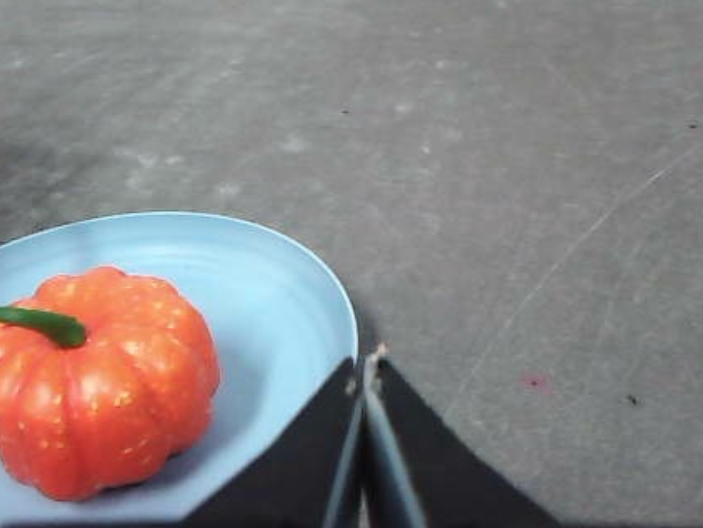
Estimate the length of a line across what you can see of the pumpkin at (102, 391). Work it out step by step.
Real span ≈ 7.9 cm
Edge pixels: (63, 275), (133, 483)
Span in the image = √((133 - 63)² + (483 - 275)²) = 219 px
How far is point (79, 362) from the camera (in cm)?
24.0
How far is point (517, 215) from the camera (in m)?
0.397
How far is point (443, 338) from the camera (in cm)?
32.2
